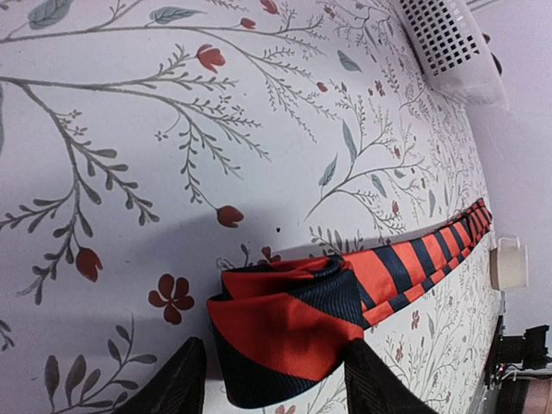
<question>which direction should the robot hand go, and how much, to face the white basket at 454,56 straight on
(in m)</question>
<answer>0.24 m to the right, 0.13 m up</answer>
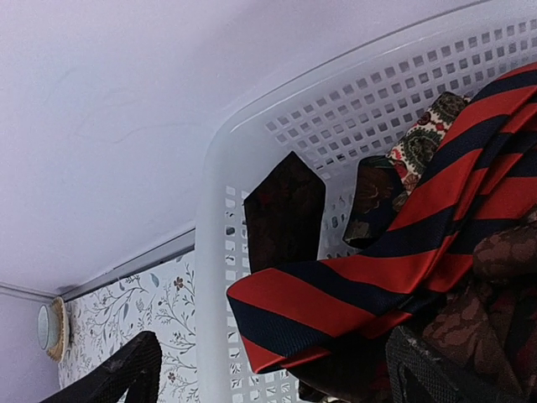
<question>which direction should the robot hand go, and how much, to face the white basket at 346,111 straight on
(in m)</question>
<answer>0.05 m to the right, 0.06 m up</answer>
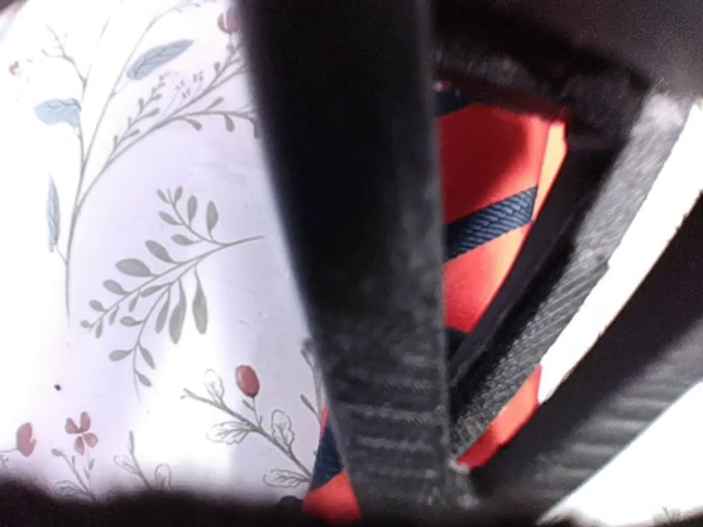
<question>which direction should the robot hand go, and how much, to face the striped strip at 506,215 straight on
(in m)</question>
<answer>0.03 m to the right, 0.06 m up</answer>
